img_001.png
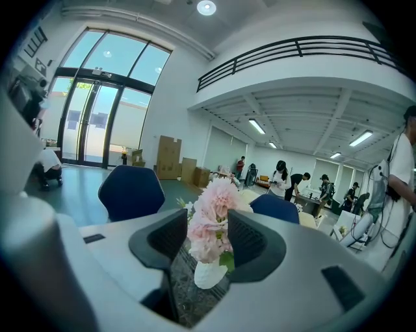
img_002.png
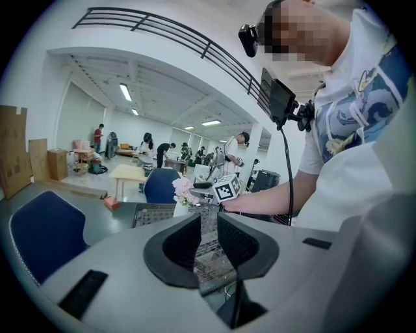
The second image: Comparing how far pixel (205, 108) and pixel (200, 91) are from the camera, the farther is pixel (205, 108).
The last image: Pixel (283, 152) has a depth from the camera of 274 centimeters.
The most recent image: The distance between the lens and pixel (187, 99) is 276 centimeters.
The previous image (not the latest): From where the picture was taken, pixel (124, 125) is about 232 centimeters away.
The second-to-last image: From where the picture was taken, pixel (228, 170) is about 373 centimeters away.
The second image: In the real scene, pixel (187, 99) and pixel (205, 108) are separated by 71 centimeters, point to point.
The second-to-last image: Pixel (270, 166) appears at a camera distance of 530 centimeters.
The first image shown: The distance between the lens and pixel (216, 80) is 228 centimeters.
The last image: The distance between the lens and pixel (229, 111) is 290 centimeters.
